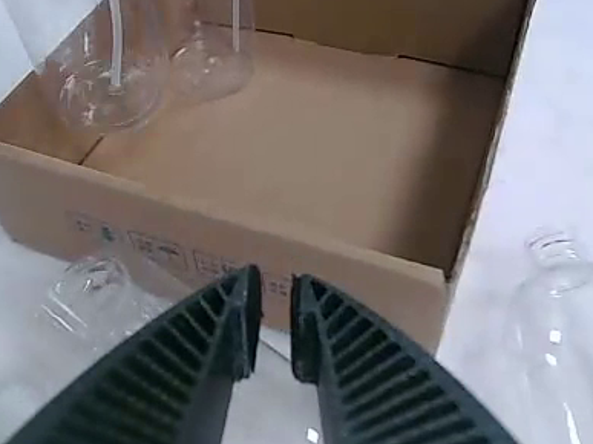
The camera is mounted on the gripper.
Q: What is the depth value of pixel (172, 440)?
A. 1.4 cm
B. 9.1 cm
C. 4.9 cm
D. 2.6 cm
A: B
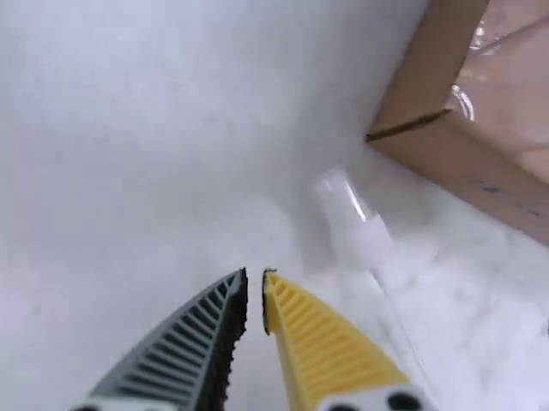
Q: What is the depth value of pixel (415, 340)?
A. 2.7 cm
B. 9.9 cm
C. 18.7 cm
D. 5.2 cm
A: C
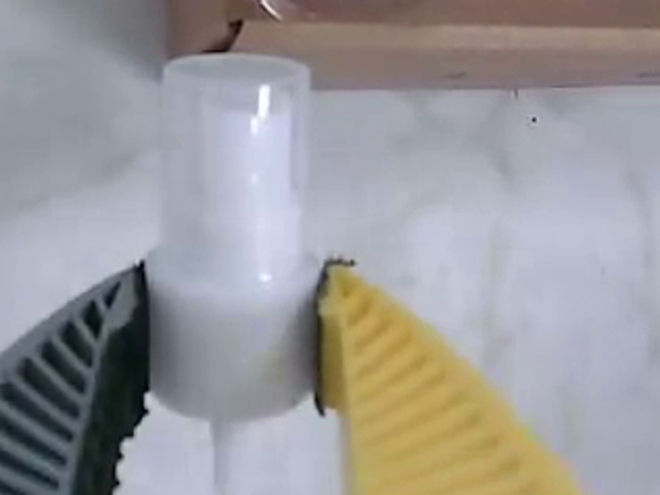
Q: What is the depth value of pixel (410, 163)?
A. 36.9 cm
B. 21.5 cm
C. 63.2 cm
D. 12.6 cm
A: B
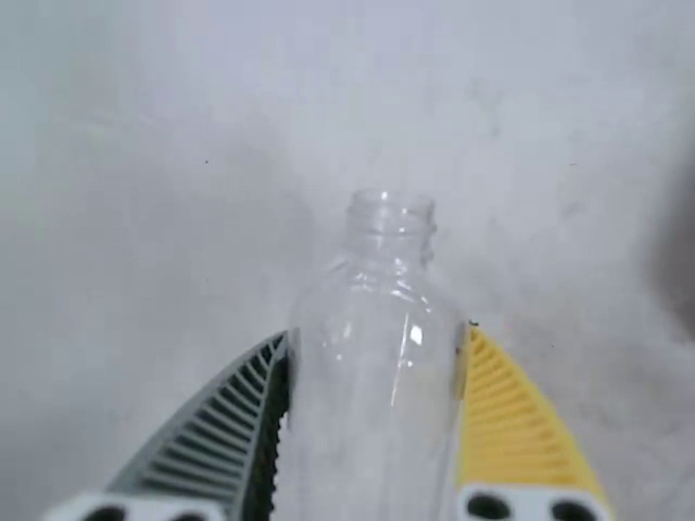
Q: What is the depth value of pixel (654, 333)?
A. 12.9 cm
B. 19.7 cm
A: B
